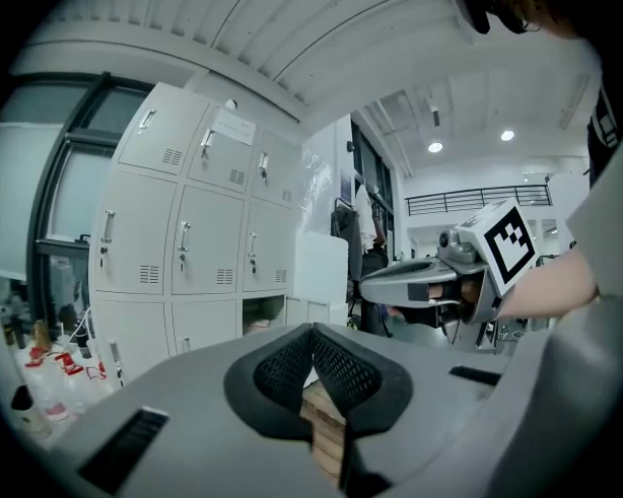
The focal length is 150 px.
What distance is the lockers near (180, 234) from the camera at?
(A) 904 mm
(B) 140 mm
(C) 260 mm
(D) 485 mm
D
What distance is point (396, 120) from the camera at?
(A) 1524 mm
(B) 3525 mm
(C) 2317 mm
B
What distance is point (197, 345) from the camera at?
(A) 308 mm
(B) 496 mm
B
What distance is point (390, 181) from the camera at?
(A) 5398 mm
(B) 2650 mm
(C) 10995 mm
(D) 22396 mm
A
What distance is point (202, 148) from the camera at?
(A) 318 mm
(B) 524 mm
B
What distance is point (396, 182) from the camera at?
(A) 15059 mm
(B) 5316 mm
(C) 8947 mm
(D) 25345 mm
B
